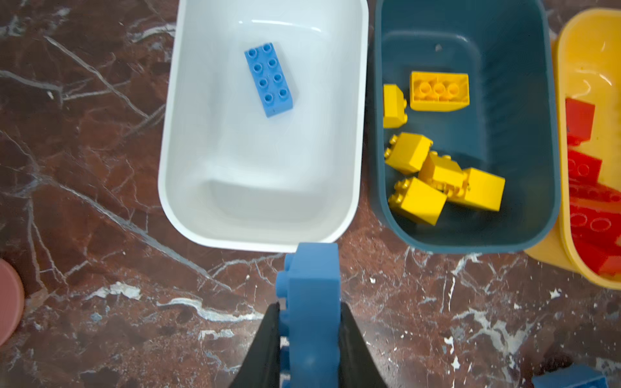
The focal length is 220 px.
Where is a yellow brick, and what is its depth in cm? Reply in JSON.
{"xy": [417, 201], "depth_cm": 21.7}
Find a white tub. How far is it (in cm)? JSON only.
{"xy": [259, 182], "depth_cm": 24.1}
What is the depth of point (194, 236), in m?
0.173
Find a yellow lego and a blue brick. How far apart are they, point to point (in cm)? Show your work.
Yellow lego: pixel (438, 91), depth ≈ 24.3 cm
Blue brick: pixel (264, 63), depth ≈ 23.0 cm
Offset across the image ≈ 19.3 cm
Depth offset = 24.3 − 23.0 = 1.3 cm
Straight-line distance = √(offset across the image² + depth offset²) = √(19.3² + 1.3²) = 19.3 cm
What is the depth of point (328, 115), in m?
0.249
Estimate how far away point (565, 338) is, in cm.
25.2
